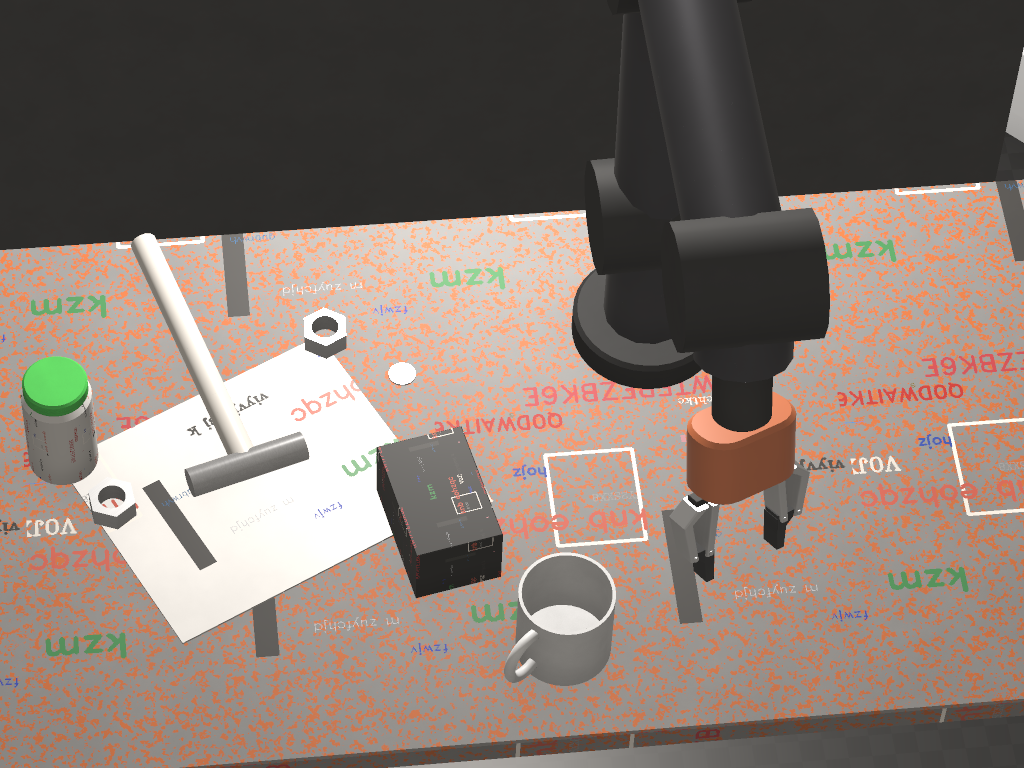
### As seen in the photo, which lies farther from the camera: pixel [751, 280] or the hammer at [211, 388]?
hammer at [211, 388]

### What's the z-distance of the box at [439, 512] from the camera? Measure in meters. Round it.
3.2

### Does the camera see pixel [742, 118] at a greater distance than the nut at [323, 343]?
No

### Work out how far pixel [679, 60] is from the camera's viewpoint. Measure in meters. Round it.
2.9

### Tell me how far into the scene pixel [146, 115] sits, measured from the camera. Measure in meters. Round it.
3.8

